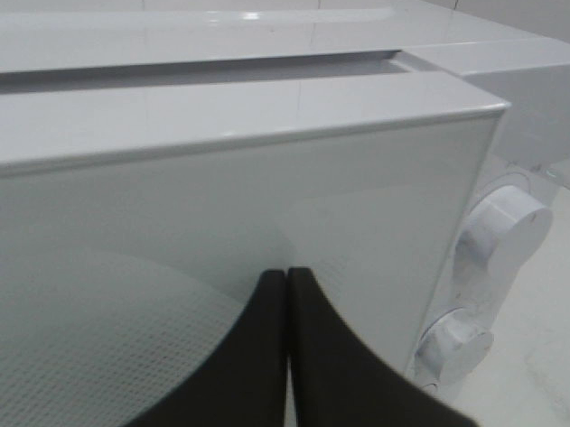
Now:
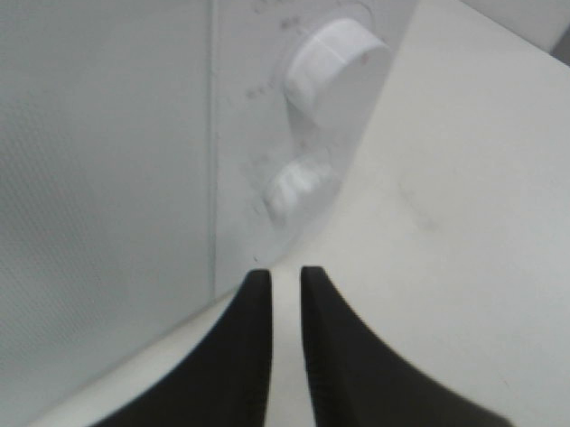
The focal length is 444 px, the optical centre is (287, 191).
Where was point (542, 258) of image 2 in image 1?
out of view
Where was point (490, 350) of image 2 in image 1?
out of view
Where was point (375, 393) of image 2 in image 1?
on the gripper
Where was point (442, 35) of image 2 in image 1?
[565, 227]
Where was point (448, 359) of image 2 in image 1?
out of view
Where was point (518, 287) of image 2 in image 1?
out of view
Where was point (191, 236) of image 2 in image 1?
hidden
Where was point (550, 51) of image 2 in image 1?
out of view
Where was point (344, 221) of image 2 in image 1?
[487, 405]
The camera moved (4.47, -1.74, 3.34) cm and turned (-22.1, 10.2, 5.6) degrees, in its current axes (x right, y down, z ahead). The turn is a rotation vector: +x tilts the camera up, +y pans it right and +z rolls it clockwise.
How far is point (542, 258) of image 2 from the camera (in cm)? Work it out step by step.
In image 1: out of view, so can't triangulate
Estimated depth: about 34.5 cm
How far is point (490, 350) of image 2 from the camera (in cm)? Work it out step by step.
In image 1: out of view, so can't triangulate
Estimated depth: about 29.5 cm
